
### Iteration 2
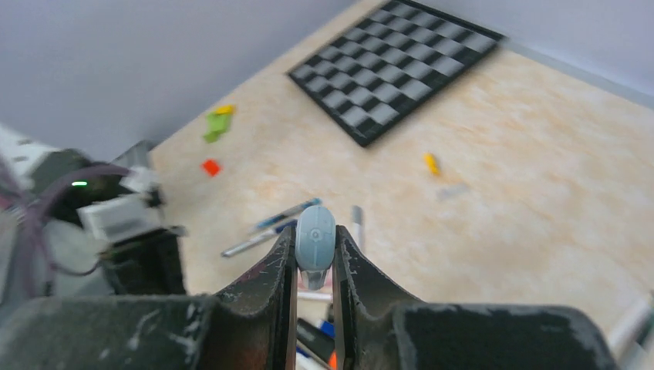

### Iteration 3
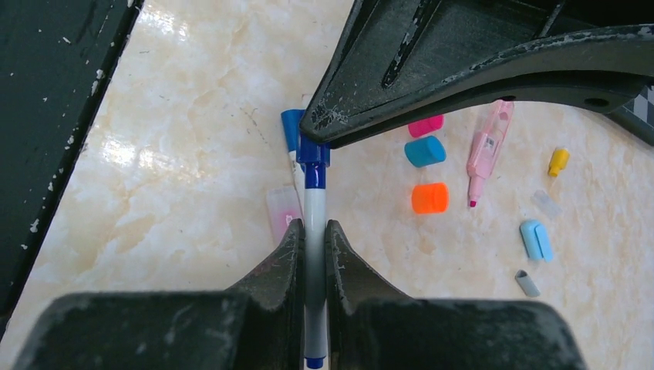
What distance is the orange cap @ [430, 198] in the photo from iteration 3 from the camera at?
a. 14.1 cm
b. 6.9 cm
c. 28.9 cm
c
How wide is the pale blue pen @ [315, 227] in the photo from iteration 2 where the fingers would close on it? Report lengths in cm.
1.3 cm
